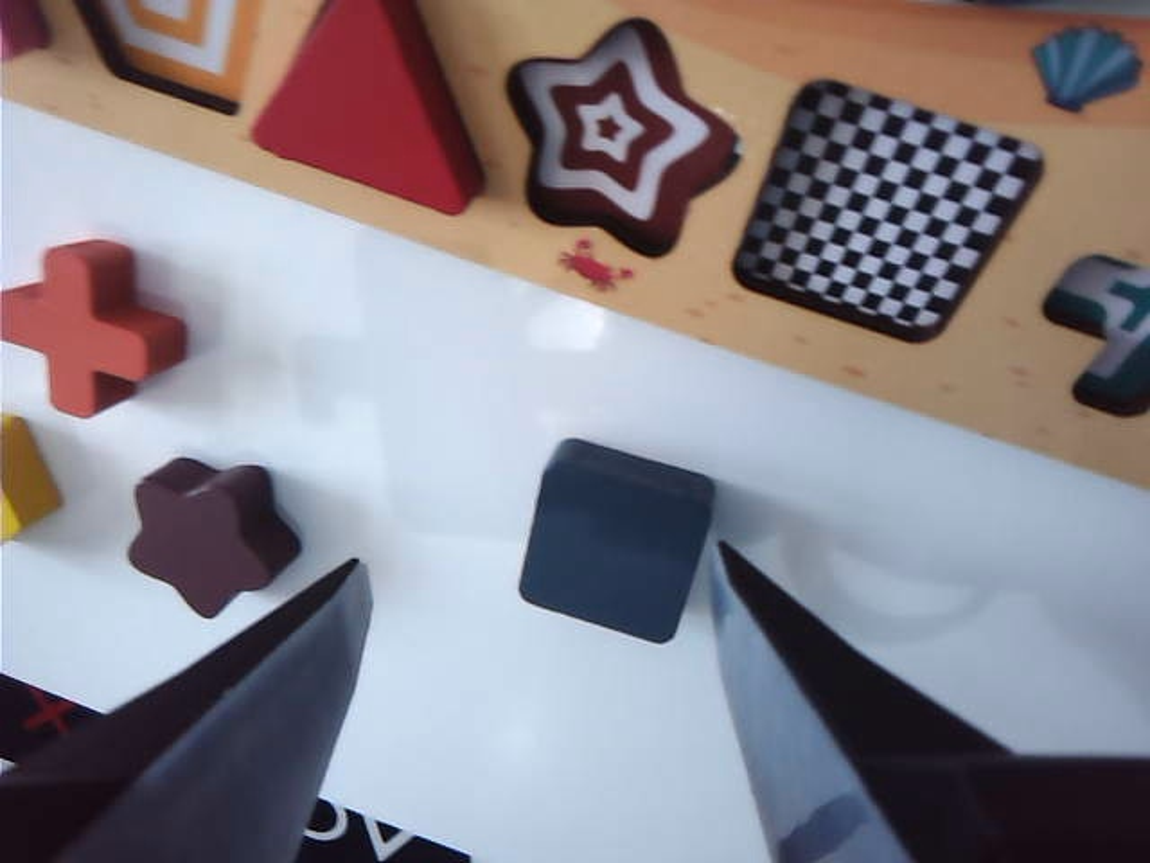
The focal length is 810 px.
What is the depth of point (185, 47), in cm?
13.7
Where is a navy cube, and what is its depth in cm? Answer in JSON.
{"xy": [620, 525], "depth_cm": 15.1}
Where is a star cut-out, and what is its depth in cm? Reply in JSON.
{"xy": [672, 148], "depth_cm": 12.5}
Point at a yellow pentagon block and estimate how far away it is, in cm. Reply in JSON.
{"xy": [29, 489], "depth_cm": 18.6}
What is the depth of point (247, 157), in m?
0.14
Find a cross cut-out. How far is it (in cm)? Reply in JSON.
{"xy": [101, 342], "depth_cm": 16.0}
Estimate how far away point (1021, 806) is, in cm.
4.8
